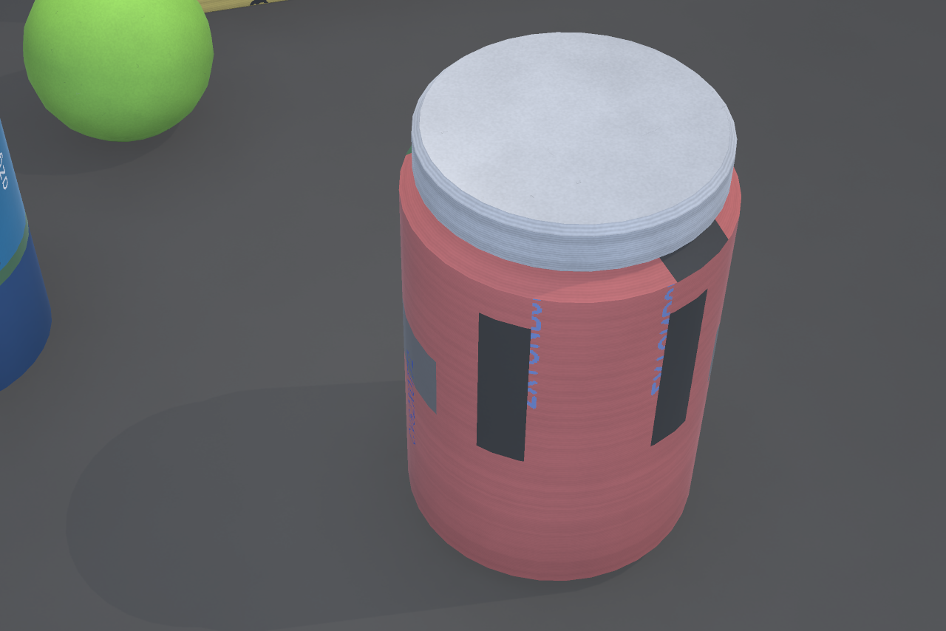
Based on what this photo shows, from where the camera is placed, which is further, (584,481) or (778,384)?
(778,384)

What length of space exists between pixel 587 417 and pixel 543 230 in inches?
2.42

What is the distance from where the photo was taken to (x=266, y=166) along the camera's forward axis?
574 mm

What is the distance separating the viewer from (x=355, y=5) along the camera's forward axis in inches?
25.69

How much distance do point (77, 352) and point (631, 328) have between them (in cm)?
22.3

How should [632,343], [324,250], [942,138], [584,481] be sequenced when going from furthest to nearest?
[942,138] → [324,250] → [584,481] → [632,343]

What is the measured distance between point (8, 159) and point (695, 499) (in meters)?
0.24

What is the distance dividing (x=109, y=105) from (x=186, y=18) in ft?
0.14

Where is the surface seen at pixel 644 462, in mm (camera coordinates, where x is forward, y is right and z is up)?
(405, 47, -40)

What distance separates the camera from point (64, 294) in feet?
1.72

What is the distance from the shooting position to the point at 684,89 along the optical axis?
1.245 feet

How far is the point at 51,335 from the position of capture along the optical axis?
1.673 ft

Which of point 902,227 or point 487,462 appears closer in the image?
point 487,462

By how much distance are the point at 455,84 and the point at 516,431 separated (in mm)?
91

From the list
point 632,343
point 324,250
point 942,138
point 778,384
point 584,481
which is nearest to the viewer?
point 632,343

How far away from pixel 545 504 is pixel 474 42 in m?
0.28

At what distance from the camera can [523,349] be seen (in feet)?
1.20

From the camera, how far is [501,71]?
0.38 m

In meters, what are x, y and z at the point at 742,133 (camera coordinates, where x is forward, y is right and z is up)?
(0.592, 0.107, 0.072)

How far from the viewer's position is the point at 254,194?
0.56m

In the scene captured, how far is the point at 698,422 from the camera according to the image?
16.63 inches

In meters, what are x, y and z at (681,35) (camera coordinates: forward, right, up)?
(0.639, 0.089, 0.120)

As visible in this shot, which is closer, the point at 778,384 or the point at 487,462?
the point at 487,462
